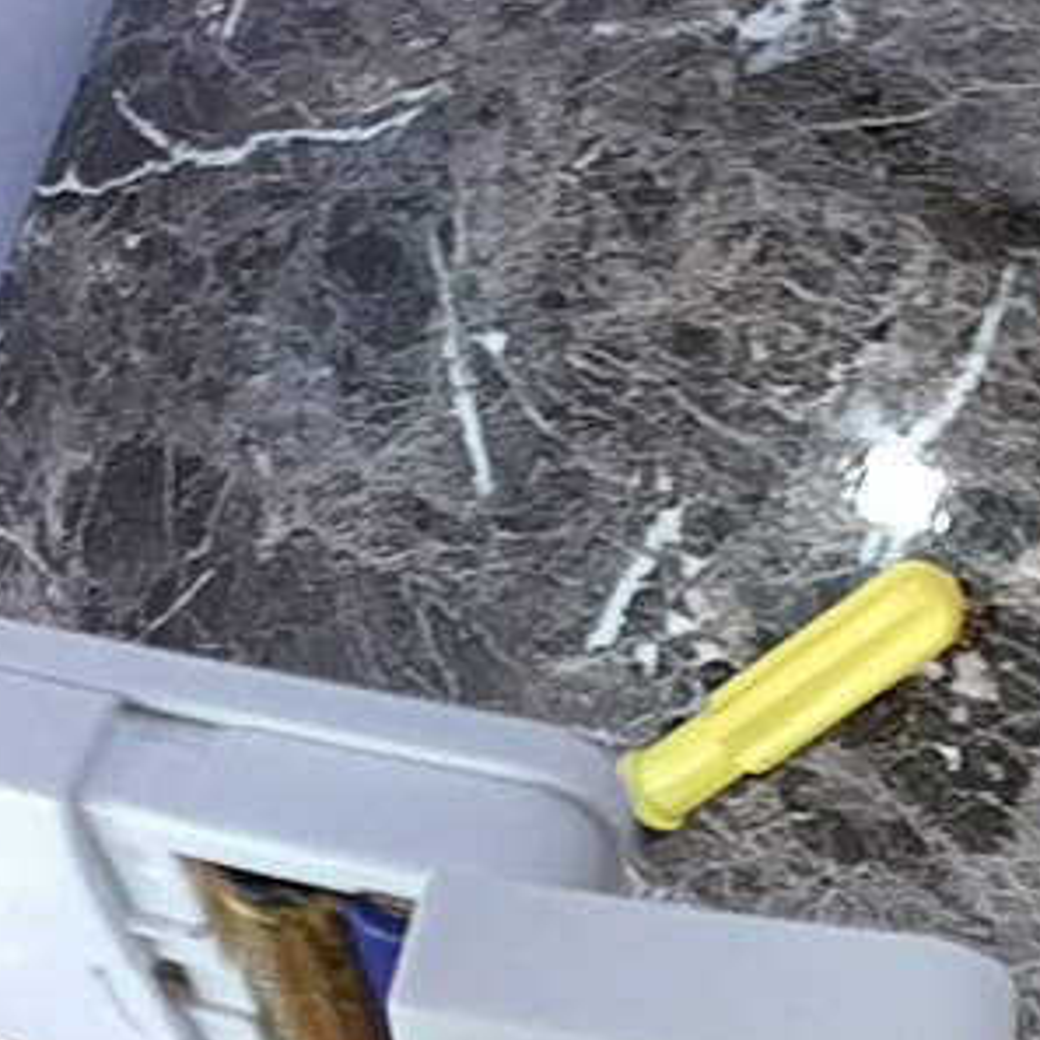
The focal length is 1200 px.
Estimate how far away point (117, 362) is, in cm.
42.5
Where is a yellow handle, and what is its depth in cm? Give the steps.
Location: (894, 621)
Edge pixels: (767, 655), (820, 733)
Span in pixels = √((820 - 767)² + (733 - 655)²) = 94 px
True span ≈ 1.9 cm
Distance from the camera = focal length × true span / span in pixels = 1200 × 1.9 / 94 = 24.3 cm
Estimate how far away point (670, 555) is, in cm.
27.5
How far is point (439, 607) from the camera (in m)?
0.312
